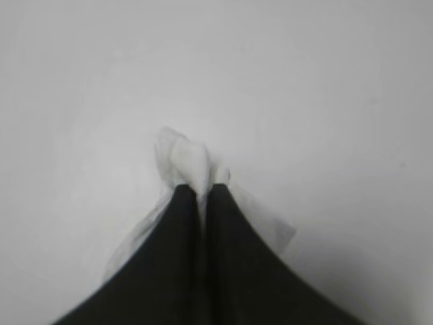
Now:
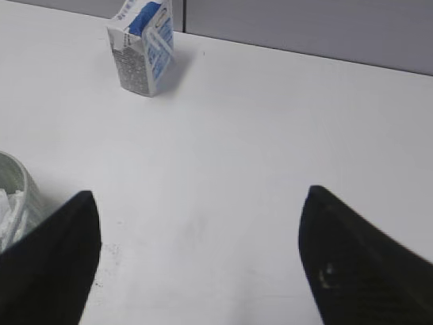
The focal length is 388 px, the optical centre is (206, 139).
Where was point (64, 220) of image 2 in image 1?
on the gripper
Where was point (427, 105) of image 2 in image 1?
out of view
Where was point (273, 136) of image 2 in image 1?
out of view
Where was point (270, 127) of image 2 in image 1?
out of view
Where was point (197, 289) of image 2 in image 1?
out of view
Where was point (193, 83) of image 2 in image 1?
out of view
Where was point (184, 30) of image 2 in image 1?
out of view
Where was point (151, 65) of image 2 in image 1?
out of view
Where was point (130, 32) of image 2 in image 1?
out of view
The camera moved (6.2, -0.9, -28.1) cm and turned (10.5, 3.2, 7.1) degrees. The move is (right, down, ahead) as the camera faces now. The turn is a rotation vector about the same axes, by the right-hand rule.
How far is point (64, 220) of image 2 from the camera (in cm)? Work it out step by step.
Match in image 1: it moves with the camera, so can't triangulate
Depth by eye ≈ 9.7 cm
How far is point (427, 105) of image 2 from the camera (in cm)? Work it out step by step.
Match in image 1: out of view, so can't triangulate
Depth by eye ≈ 43.9 cm
